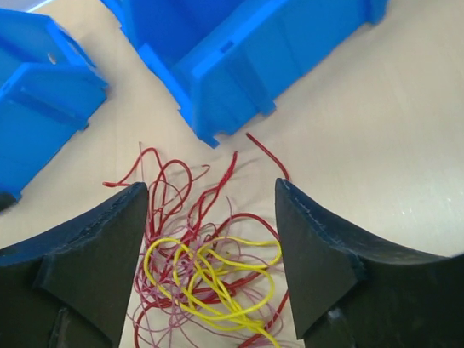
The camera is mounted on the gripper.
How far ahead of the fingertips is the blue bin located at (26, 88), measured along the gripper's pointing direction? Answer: Around 194 millimetres forward.
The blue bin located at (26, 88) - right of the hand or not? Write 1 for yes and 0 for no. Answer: 0
